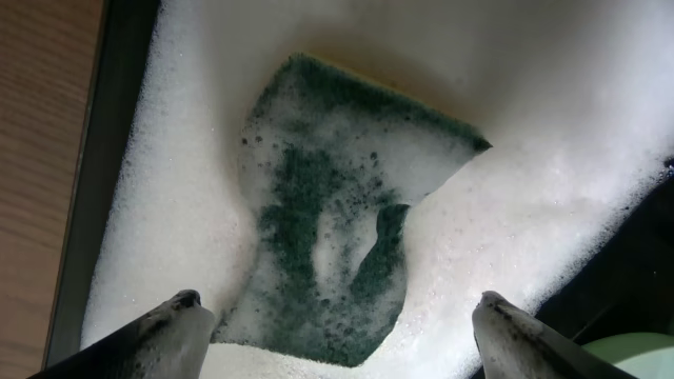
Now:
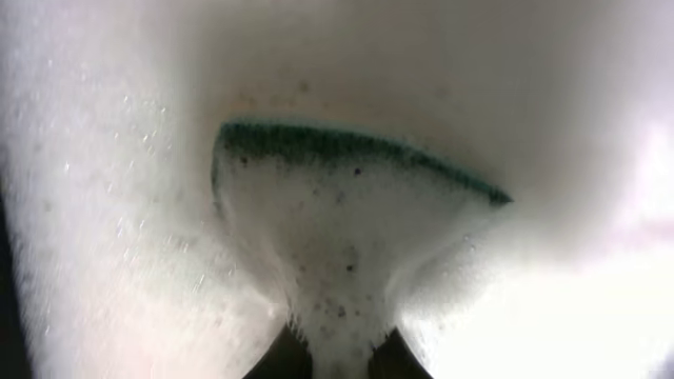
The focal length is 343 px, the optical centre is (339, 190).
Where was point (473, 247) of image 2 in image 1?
[445, 206]
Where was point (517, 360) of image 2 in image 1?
[452, 288]
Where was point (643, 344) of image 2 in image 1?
[527, 288]
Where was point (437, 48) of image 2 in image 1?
[457, 75]
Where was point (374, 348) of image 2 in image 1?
on the gripper
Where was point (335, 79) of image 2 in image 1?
[391, 77]
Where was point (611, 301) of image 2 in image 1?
[516, 257]
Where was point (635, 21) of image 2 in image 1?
[566, 88]
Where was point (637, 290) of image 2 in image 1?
[532, 251]
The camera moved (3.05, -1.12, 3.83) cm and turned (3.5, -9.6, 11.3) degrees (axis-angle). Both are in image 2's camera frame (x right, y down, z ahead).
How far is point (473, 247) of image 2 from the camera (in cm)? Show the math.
Same point in image 1: (445, 206)
Lens distortion: small
Without the rotation = (445, 206) rotated by (-3.5, 9.6, -11.3) degrees = (515, 200)
Parallax in y = 200 - 247 = -47 px
Pixels from centre = 200 - 190 = 10 px
Depth = (focal length * move down - pixels from centre * move ahead) / parallax = (343 * (-1.12) - 10 * 3.83) / (-47) = (-384.16 - 38.3) / (-47) = -422.46 / (-47) = 9.0 cm
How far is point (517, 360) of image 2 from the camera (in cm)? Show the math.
Same point in image 1: (452, 288)
Lens distortion: small
Without the rotation = (452, 288) rotated by (-3.5, 9.6, -11.3) degrees = (544, 287)
Parallax in y = 287 - 360 = -73 px
Pixels from centre = 287 - 190 = 97 px
Depth = (focal length * move down - pixels from centre * move ahead) / parallax = (343 * (-1.12) - 97 * 3.83) / (-73) = (-384.16 - 371.51) / (-73) = -755.67 / (-73) = 10.4 cm
